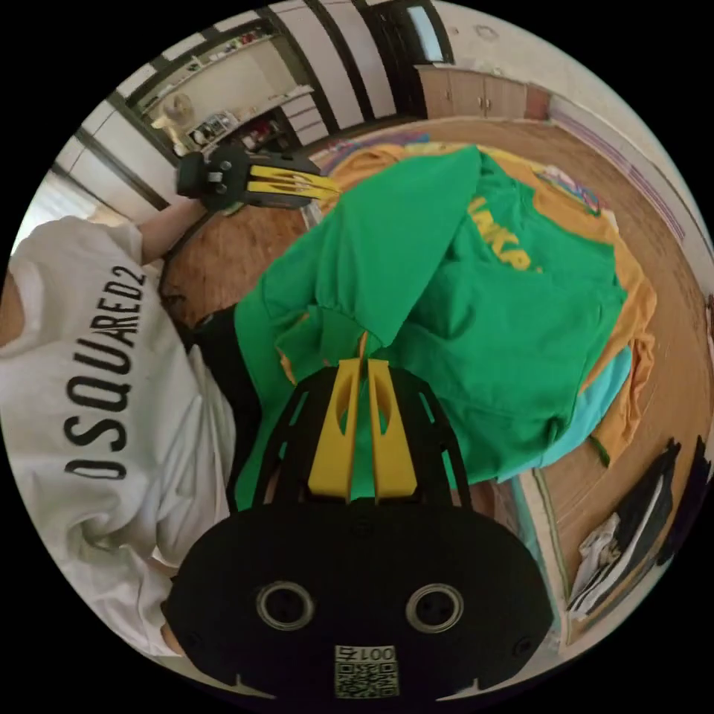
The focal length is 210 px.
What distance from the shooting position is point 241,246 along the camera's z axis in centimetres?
141.1

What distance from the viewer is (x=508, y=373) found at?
0.192 metres

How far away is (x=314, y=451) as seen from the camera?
69 millimetres

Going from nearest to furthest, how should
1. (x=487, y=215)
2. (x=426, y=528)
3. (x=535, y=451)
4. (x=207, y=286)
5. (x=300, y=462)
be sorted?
(x=426, y=528), (x=300, y=462), (x=535, y=451), (x=487, y=215), (x=207, y=286)

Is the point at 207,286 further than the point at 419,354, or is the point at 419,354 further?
the point at 207,286

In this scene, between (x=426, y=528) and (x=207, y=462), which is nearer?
(x=426, y=528)

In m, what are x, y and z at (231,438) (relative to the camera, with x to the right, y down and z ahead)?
(-0.177, 0.106, 0.245)

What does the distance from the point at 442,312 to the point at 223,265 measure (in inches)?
74.05

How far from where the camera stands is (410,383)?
9.7cm

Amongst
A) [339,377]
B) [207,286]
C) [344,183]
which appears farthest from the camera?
[207,286]

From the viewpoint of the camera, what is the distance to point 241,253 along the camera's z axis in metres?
1.383

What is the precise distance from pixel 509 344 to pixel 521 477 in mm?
185

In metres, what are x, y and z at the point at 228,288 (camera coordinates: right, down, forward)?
(-0.974, -0.541, 1.315)

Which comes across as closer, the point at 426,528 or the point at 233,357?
the point at 426,528

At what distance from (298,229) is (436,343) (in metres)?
1.458

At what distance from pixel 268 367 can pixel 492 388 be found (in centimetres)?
27.0

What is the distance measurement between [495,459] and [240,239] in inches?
82.30

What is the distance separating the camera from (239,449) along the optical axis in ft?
0.810

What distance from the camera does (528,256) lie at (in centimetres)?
22.2

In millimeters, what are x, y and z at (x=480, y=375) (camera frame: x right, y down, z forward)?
(130, 15, 202)

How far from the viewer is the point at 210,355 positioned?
0.272 metres

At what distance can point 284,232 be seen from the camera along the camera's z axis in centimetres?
128.1

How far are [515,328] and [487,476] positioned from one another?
0.551 ft
